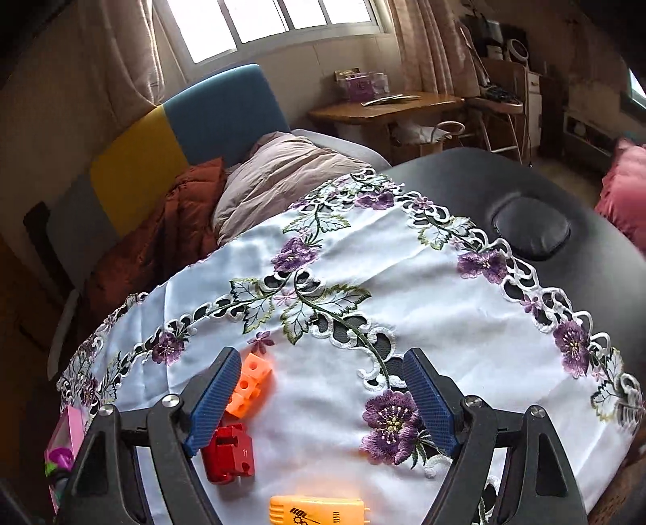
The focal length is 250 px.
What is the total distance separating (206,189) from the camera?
0.560 m

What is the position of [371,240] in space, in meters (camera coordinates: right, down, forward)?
(0.061, -0.052, 0.298)

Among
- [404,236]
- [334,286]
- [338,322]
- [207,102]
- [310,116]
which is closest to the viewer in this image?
[338,322]

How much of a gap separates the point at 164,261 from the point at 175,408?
0.596 metres

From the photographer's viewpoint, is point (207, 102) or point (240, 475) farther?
point (207, 102)

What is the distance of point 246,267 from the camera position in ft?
1.086

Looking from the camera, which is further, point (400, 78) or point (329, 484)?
point (400, 78)

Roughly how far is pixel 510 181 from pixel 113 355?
739 mm

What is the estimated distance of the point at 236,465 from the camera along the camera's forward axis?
14.2 centimetres

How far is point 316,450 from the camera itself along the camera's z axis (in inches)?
6.36

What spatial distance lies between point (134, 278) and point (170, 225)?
6.55 inches

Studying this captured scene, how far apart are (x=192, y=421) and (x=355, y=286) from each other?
0.212 meters

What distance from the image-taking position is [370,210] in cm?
34.0

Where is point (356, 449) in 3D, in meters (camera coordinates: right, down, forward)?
(0.026, 0.125, 0.154)

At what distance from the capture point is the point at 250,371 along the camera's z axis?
0.205m

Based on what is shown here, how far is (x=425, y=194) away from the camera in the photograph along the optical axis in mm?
333

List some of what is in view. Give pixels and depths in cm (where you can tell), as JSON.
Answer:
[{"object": "white floral tablecloth", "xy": [404, 291], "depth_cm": 23.7}, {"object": "black round table", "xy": [585, 283]}, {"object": "wooden side table", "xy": [384, 107], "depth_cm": 70.8}, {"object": "orange block", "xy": [248, 384], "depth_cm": 19.9}]

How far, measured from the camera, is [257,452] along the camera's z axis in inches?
6.66
